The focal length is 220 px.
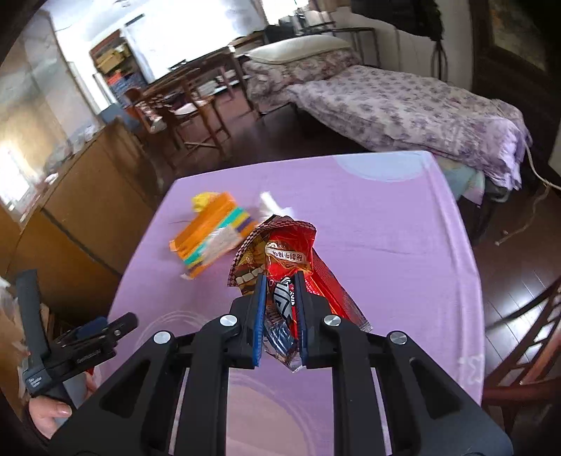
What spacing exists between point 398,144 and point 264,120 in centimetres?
132.9

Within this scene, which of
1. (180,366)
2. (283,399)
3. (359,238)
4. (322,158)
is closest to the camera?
(180,366)

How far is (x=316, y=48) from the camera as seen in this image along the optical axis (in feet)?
3.54

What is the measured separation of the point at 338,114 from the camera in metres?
0.80

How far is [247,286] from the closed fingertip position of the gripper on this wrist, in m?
0.03

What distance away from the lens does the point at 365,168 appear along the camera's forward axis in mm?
277

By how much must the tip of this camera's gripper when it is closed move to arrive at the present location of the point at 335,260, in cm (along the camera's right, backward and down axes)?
(5.2, -7.9, -0.1)

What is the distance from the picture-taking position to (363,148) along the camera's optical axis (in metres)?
1.06

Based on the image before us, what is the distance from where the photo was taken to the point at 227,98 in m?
2.56

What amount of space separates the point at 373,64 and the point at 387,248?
1.92 m

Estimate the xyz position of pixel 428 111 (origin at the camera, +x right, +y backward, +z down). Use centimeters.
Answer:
(59.9, -63.9, -46.1)

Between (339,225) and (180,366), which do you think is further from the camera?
(339,225)

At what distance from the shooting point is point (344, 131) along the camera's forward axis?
827 mm

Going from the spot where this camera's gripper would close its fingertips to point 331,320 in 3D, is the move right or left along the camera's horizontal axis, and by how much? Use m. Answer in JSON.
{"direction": "right", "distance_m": 0.018}

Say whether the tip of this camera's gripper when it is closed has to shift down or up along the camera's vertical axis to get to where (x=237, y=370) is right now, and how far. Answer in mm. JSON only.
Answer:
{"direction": "down", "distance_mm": 99}

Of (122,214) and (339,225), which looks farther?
(122,214)

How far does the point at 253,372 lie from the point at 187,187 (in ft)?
1.11

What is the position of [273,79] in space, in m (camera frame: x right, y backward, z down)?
(-0.053, -1.089, -0.873)

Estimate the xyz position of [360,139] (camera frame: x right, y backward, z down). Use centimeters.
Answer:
(30.9, -76.6, -33.5)

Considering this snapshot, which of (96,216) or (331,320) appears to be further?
(96,216)

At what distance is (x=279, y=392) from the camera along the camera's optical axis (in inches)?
5.61

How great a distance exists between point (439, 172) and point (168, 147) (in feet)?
7.91

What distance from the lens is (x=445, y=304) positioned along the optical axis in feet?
0.47

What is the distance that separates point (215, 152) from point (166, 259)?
4.756 ft

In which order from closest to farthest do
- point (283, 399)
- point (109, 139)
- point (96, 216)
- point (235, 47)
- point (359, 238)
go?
point (283, 399) → point (359, 238) → point (96, 216) → point (109, 139) → point (235, 47)

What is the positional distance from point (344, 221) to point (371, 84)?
117.9 cm

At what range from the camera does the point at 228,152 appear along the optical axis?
148.1 centimetres
